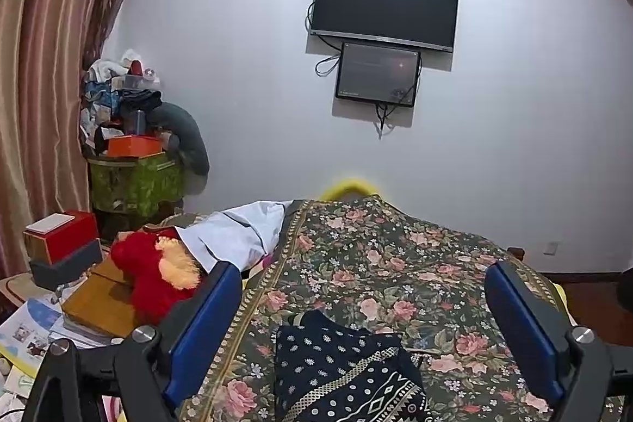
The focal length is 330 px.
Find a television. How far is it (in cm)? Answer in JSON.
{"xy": [384, 4], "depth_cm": 154.9}
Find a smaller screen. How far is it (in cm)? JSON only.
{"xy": [377, 79], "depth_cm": 162.3}
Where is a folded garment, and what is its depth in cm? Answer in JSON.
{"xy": [352, 390], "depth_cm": 35.6}
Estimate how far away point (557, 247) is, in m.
1.880
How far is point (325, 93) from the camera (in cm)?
172.1
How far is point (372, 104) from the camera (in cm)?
172.9
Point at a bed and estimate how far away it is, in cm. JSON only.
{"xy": [395, 259], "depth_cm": 91.3}
